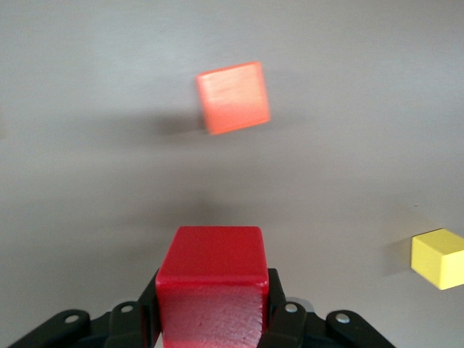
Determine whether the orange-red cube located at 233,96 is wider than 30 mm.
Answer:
Yes.
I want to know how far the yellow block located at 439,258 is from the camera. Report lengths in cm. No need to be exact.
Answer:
33 cm.
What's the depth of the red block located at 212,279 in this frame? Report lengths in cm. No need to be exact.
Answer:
12 cm.
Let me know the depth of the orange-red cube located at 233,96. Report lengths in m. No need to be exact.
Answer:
0.23 m.
